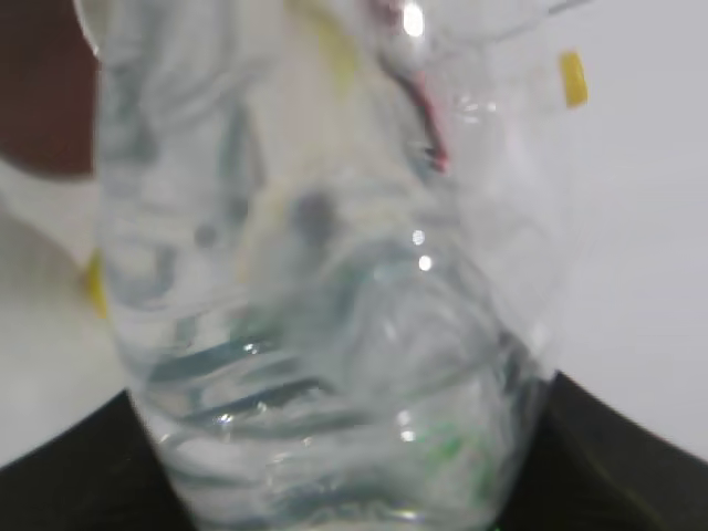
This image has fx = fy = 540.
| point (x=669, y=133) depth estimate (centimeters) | 32.8 |
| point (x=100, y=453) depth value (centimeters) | 7.1 |
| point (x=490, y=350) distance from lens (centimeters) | 10.4 |
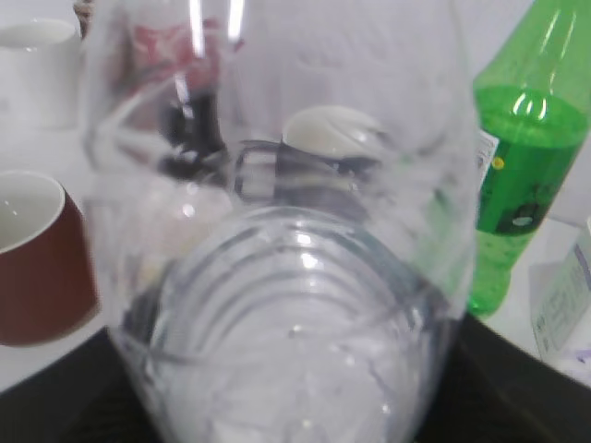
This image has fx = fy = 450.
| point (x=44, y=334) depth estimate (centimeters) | 29.1 |
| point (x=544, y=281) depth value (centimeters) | 34.3 |
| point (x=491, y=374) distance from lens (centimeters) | 7.2 |
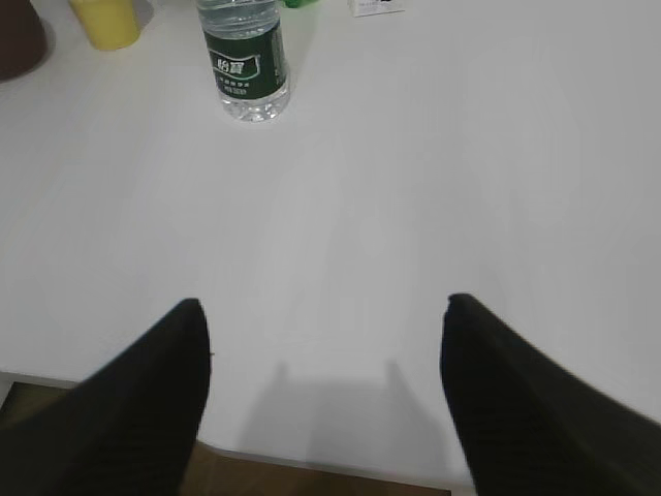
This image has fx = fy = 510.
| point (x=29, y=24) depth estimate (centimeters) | 45.7 |
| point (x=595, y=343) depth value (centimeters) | 29.3 |
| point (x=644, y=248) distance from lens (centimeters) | 32.8 |
